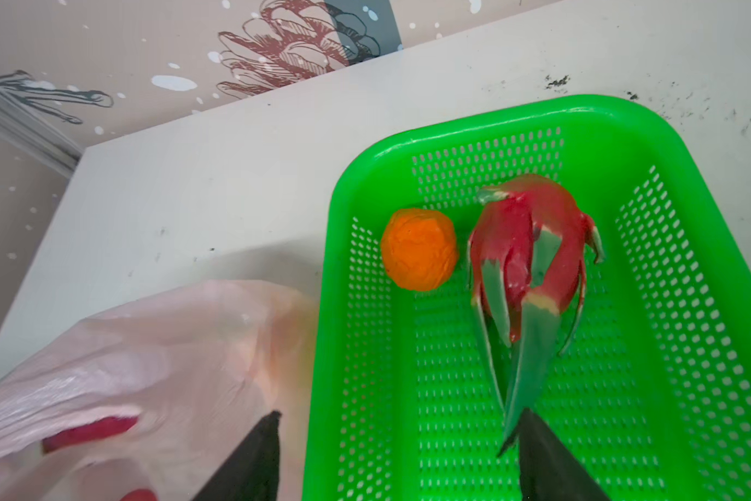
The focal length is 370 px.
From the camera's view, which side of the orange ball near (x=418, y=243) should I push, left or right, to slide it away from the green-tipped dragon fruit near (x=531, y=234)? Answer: Right
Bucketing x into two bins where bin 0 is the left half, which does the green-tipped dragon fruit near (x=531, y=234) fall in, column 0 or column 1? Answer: Column 1
